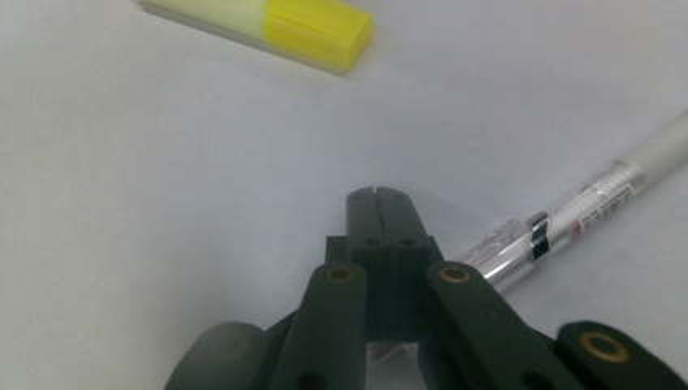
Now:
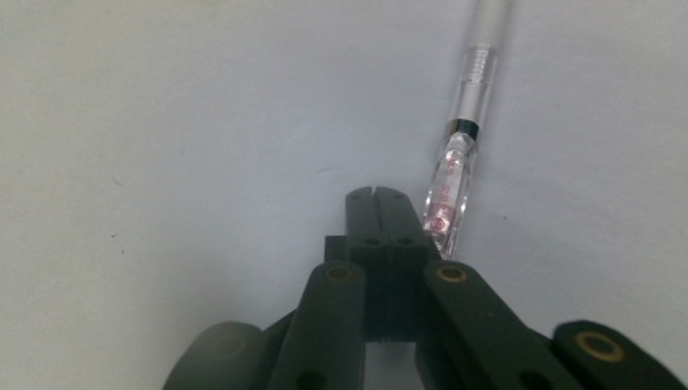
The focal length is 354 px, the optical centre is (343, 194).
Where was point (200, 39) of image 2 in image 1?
[300, 132]
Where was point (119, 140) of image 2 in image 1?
[211, 245]
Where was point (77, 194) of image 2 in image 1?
[162, 307]
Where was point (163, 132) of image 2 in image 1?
[261, 238]
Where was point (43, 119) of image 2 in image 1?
[126, 214]
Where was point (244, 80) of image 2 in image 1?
[352, 181]
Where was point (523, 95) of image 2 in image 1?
[686, 215]
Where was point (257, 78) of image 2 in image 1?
[367, 180]
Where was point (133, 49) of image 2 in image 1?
[227, 139]
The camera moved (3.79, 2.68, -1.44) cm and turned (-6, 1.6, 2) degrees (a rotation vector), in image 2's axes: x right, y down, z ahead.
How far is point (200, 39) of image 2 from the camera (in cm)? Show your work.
Same point in image 1: (300, 132)
Lens distortion: small
Corrected for the turn = (300, 132) rotated by (6, -1.6, -2) degrees = (286, 94)
Shift in x = 286 − 200 = 86 px
Pixels from centre = 286 − 343 = -57 px
Depth = (focal length × move right − pixels from centre × move ahead) ÷ shift = (354 × 3.79 − (-57) × (-1.44)) ÷ 86 = (1341.66 − 82.08) ÷ 86 = 1259.58 ÷ 86 = 14.6 cm
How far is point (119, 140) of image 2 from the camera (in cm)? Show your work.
Same point in image 1: (211, 245)
Lens distortion: small
Corrected for the turn = (211, 245) rotated by (6, -1.6, -2) degrees = (202, 213)
Shift in x = 202 − 119 = 83 px
Pixels from centre = 202 − 343 = -141 px
Depth = (focal length × move right − pixels from centre × move ahead) ÷ shift = (354 × 3.79 − (-141) × (-1.44)) ÷ 83 = (1341.66 − 203.04) ÷ 83 = 1138.62 ÷ 83 = 13.7 cm
